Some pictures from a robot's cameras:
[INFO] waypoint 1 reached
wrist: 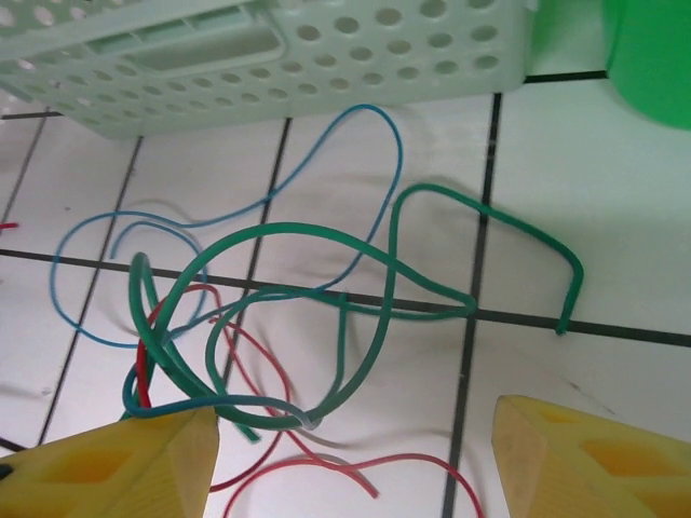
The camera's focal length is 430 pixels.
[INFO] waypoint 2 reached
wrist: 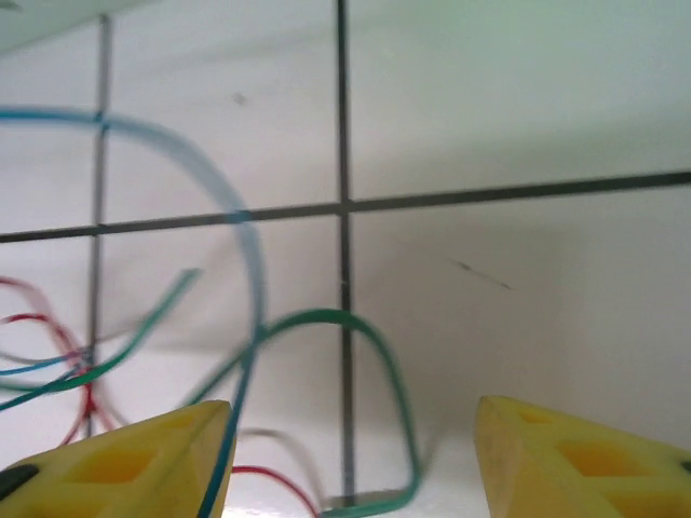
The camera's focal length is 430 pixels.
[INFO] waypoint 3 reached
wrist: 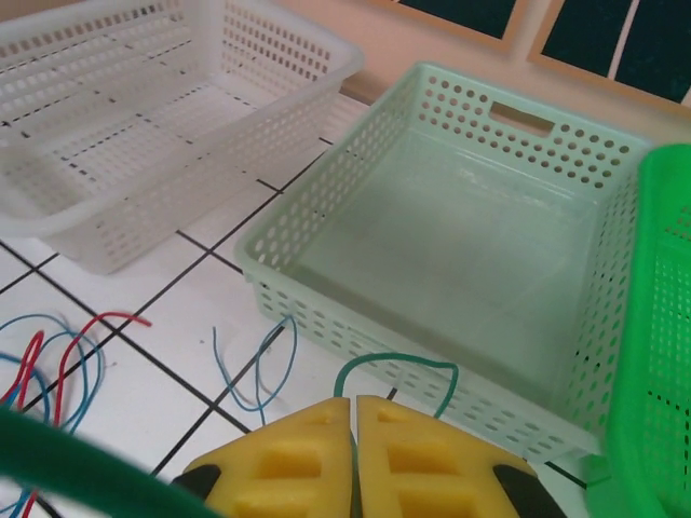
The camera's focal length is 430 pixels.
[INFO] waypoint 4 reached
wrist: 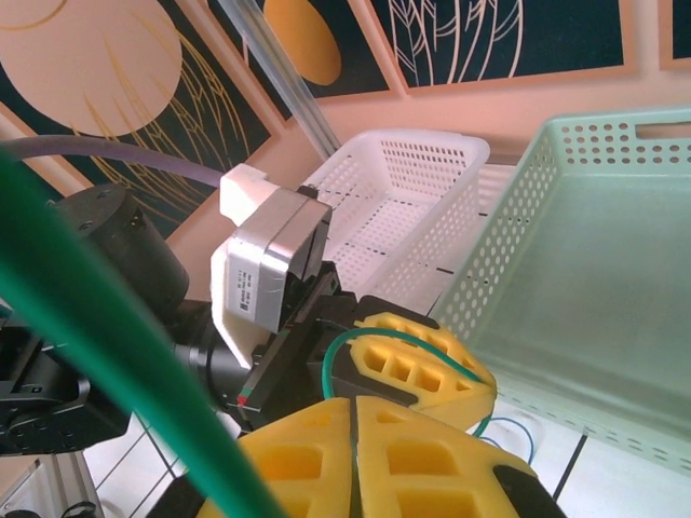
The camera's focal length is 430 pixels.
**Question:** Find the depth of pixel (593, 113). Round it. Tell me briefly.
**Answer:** About 47 centimetres from the camera.

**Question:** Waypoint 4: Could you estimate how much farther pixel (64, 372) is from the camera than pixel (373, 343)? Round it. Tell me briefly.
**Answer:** 3 centimetres more distance.

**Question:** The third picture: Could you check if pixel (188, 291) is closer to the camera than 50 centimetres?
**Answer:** yes

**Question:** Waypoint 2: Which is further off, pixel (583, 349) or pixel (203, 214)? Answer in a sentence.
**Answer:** Pixel (203, 214) lies farther out.

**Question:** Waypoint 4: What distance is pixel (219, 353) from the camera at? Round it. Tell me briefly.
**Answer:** Depth: 21 centimetres.

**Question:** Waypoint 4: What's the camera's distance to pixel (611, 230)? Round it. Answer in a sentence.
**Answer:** That's 45 centimetres.

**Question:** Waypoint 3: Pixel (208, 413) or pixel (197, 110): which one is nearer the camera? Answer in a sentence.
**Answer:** It's pixel (208, 413).

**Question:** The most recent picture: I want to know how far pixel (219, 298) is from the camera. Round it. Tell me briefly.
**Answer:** About 17 centimetres.

